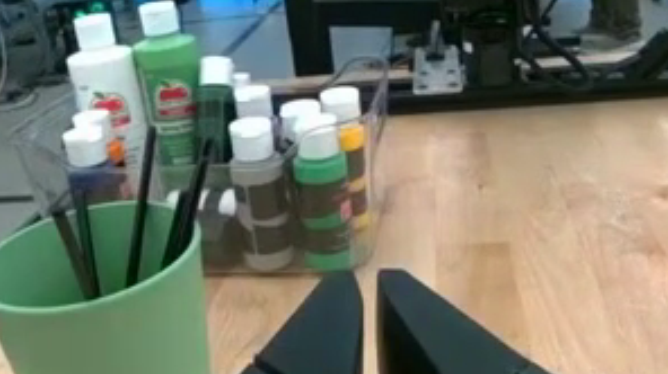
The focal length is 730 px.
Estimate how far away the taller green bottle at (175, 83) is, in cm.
53.4
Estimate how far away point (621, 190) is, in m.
0.530
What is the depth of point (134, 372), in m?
0.258
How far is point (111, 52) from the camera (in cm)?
52.9
